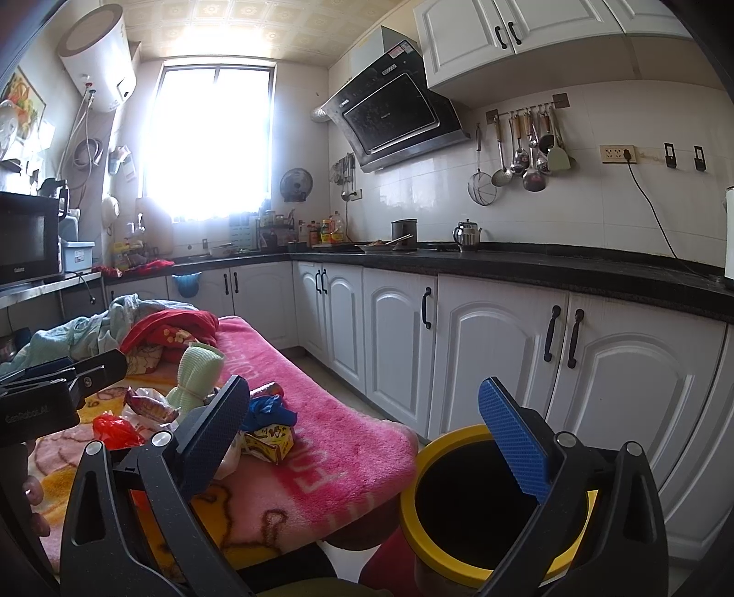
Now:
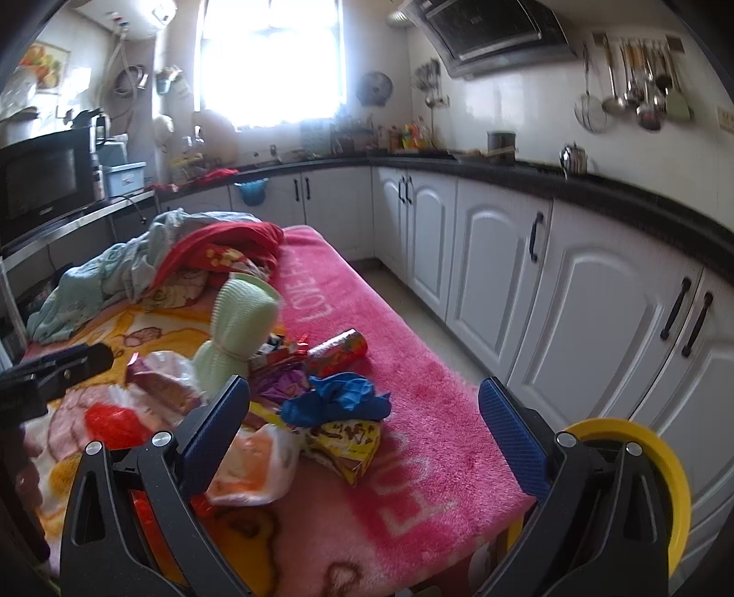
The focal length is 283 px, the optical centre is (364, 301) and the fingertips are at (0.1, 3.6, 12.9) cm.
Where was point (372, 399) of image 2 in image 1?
[283, 410]
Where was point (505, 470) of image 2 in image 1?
[382, 453]
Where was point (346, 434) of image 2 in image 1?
[269, 433]
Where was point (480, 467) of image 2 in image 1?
[363, 453]
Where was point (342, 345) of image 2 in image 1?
[266, 390]
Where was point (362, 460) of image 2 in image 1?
[280, 445]
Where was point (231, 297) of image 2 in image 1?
[191, 356]
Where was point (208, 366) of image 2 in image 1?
[177, 402]
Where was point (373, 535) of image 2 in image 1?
[292, 493]
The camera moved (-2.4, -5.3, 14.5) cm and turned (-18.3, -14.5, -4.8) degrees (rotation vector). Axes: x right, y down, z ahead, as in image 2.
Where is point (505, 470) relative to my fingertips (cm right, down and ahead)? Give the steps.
Same point in image 1: (382, 453)
Lens distortion: too large to triangulate
Depth ~ 17.4 cm
Right of the camera ~ 11.2 cm
Down from the camera ~ 13.4 cm
Offset = (right, down, depth) - fingertips = (11.2, 13.4, 17.4) - (0.1, 3.6, 12.9) = (11.1, 9.8, 4.5) cm
Between the fingers? no
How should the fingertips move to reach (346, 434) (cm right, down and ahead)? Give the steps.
Same point in image 1: (269, 433)
Lens distortion: too large to triangulate
Depth ~ 19.2 cm
Right of the camera ~ -1.3 cm
Down from the camera ~ 9.8 cm
Offset = (right, down, depth) - fingertips = (-1.3, 9.8, 19.2) - (0.1, 3.6, 12.9) = (-1.4, 6.2, 6.3) cm
Between the fingers? no
